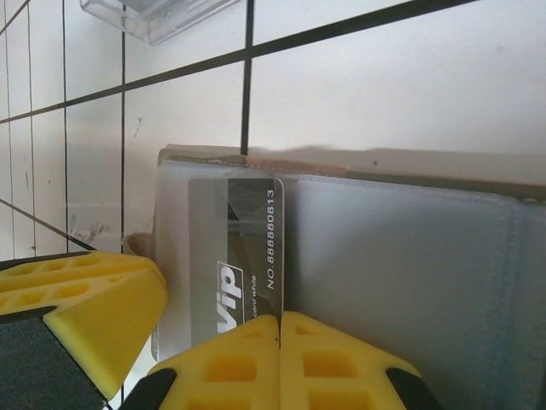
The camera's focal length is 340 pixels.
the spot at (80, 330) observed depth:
4 in
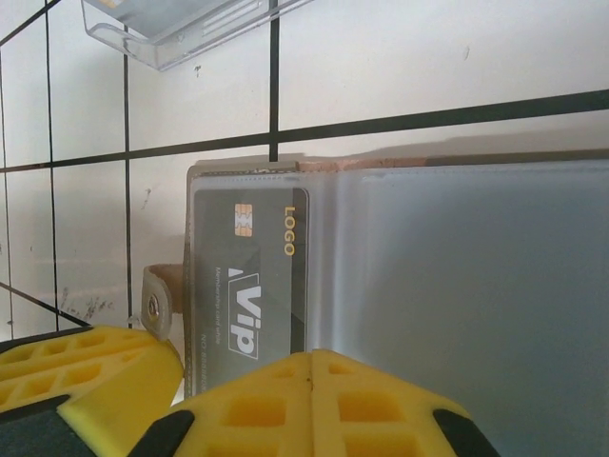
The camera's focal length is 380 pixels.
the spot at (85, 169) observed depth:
9 in
